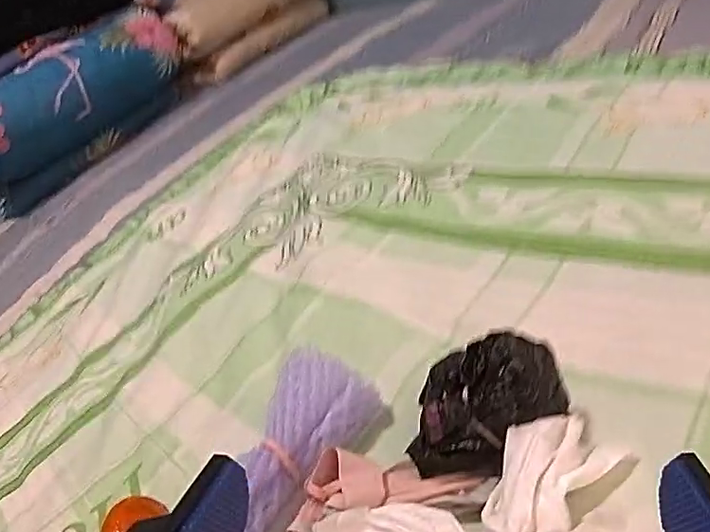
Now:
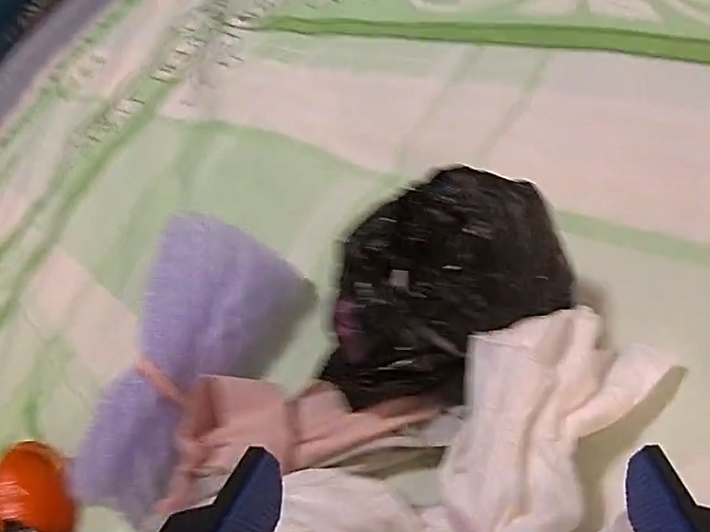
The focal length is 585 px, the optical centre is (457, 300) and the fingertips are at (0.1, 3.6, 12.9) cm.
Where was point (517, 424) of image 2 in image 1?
[532, 477]
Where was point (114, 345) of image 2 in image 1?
[220, 439]
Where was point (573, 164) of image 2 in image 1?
[572, 334]
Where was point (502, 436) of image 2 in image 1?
[523, 484]
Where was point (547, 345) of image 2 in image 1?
[552, 433]
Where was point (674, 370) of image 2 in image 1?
[629, 457]
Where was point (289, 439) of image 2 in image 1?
[383, 493]
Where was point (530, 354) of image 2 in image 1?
[542, 436]
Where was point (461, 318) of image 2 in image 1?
[501, 417]
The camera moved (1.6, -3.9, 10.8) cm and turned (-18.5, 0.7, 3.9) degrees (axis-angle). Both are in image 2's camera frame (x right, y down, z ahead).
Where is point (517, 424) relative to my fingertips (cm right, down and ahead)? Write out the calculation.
In image 1: (532, 477)
Lens distortion: small
Corrected for the turn = (532, 477) rotated by (18.5, -0.7, -3.9) degrees = (527, 278)
Disparity in y = 278 - 424 = -146 px
Pixels from centre = 278 - 300 = -22 px
Depth = (focal length * move down - pixels from centre * move ahead) / disparity = (585 * (-3.9) - (-22) * 10.8) / (-146) = (-2281.5 - (-237.6)) / (-146) = -2043.9 / (-146) = 14.0 cm
Right of the camera = (x - centre x) * depth / focal length = (517 - 457) * 14.0 / 585 = 1.4 cm
Down from the camera = (y - centre y) * depth / focal length = (424 - 300) * 14.0 / 585 = 3.0 cm
Offset = (right, down, depth) - fingertips = (1.4, 3.0, 14.0) - (0.1, 3.6, 12.9) = (1.3, -0.6, 1.1) cm
Is that point where the fingertips would close? maybe
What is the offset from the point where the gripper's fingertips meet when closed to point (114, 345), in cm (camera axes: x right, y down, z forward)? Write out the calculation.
In image 1: (220, 439)
Lens distortion: too large to triangulate
Depth by eye ~ 26.6 cm
Right of the camera ~ -17.9 cm
Down from the camera ~ 2.3 cm
Offset = (right, down, depth) - fingertips = (-17.9, 2.3, 26.6) - (0.1, 3.6, 12.9) = (-18.0, -1.3, 13.7) cm
Is that point where the fingertips would close? no
